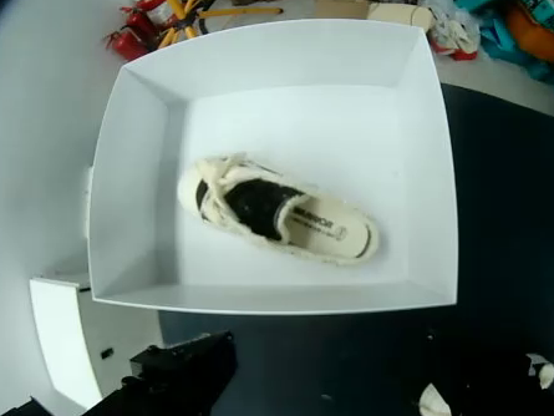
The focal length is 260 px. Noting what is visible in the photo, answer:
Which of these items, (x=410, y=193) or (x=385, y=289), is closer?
(x=385, y=289)

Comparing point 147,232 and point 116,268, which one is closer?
point 116,268

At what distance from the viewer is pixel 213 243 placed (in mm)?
363

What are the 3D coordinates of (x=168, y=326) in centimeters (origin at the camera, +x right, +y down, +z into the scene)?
(-18.0, 17.7, 36.2)

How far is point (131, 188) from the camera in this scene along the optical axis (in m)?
0.329

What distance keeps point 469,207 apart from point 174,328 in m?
0.482

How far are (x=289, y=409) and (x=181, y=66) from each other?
51.5 centimetres

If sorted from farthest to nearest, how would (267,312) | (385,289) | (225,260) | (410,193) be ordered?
(225,260), (410,193), (385,289), (267,312)

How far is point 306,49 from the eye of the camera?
28.6 centimetres

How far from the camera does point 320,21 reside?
234 millimetres

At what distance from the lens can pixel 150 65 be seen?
0.293 meters

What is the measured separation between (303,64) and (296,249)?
0.243 meters

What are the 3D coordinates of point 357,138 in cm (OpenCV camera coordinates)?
(10.8, -9.8, 34.4)

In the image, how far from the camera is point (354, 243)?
294mm

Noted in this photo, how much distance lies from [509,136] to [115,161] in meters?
0.595

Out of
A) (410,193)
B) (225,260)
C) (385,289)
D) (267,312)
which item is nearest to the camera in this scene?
(267,312)

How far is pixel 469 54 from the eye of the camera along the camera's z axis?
99.7 centimetres

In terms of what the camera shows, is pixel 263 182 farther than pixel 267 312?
Yes

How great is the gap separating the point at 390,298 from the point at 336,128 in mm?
238

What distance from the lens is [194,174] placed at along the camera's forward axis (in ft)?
1.031

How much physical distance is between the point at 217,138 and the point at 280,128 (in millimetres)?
96

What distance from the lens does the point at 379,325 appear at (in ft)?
1.006

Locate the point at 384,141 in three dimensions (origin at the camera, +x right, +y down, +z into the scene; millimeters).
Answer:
(144, -97, 337)
